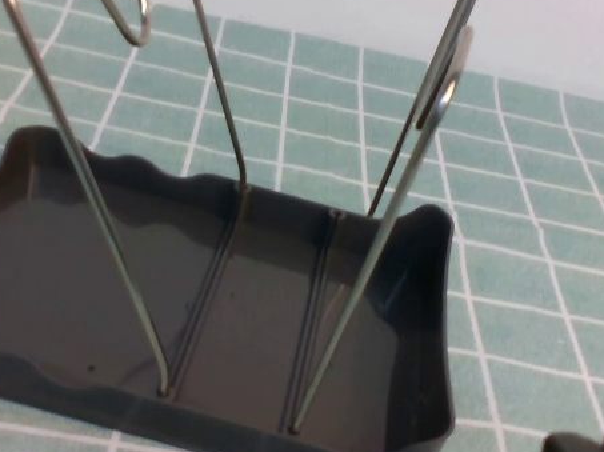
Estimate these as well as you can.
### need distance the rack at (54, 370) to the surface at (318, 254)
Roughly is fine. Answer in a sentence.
My estimate is 16 cm.

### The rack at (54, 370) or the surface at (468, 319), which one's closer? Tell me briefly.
the rack at (54, 370)

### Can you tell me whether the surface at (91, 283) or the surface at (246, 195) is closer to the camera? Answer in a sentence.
The surface at (91, 283) is the nearer one.

